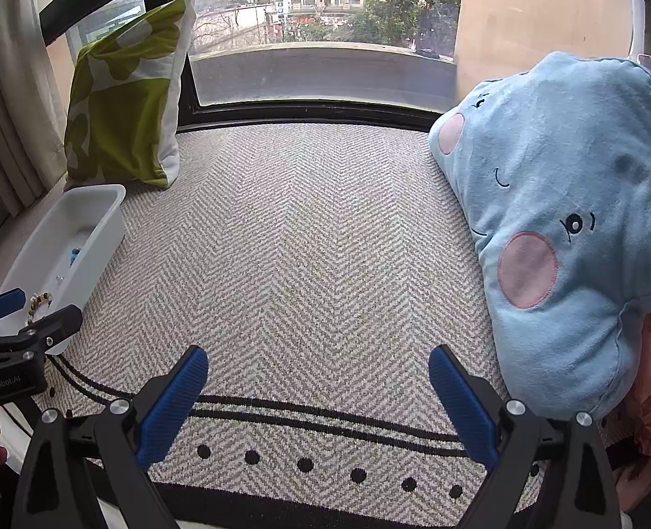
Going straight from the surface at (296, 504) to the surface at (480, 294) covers 29.8 cm.
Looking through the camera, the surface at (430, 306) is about 29.5 cm away.
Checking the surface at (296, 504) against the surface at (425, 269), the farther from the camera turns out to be the surface at (425, 269).
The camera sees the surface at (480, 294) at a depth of 30.2 cm.
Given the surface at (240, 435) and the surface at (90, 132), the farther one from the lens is the surface at (90, 132).
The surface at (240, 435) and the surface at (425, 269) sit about 27.0 cm from each other.
